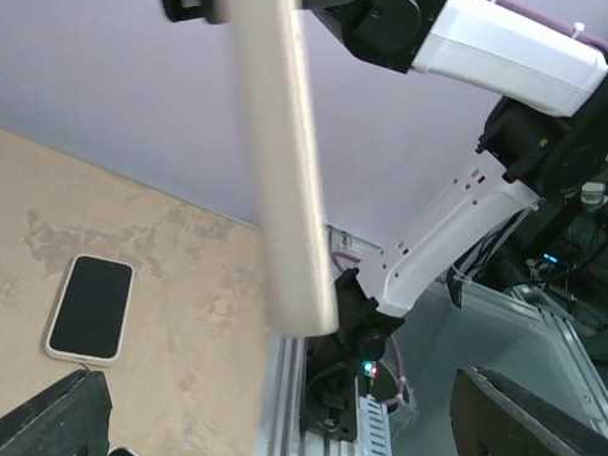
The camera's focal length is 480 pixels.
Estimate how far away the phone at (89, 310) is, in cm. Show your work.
Actual size ~ 7.5 cm
Opposite edges: (58, 303), (125, 318)
Size in the image = sqrt((125 - 58)**2 + (318 - 303)**2) = 69 px
Depth = focal length * actual size / size in the image = 480 * 7.5 / 69 = 52.2 cm
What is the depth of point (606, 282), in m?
2.639
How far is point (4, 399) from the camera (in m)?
0.446
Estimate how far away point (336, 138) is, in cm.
79.6
